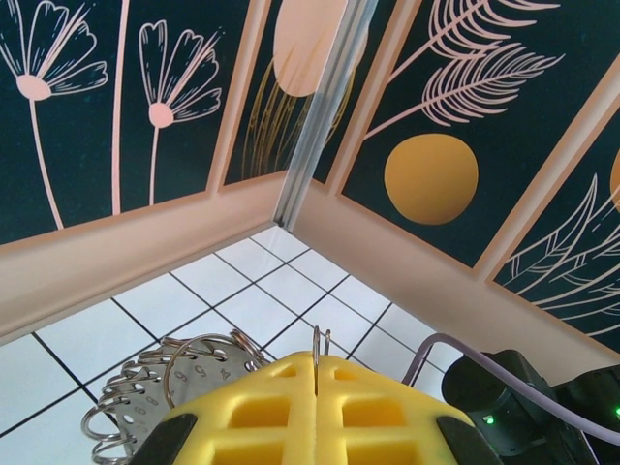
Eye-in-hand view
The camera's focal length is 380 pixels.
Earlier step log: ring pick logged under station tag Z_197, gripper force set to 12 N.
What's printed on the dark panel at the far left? Pink line-drawn flowers
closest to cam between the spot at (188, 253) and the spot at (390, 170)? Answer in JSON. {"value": "spot at (188, 253)"}
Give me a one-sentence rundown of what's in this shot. A yellow gripper is over a white tiled surface, with a numbered metal piece ringed with metal loops on the left, a black device with green lights and a cable on the right, and dark botanical-print panels meeting at a corner behind.
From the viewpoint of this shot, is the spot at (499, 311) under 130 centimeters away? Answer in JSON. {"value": true}
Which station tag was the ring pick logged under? The ring pick was logged under station tag Z_197.
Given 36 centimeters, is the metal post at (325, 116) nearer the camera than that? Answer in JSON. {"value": false}
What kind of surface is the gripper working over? White square tiles with dark grout lines
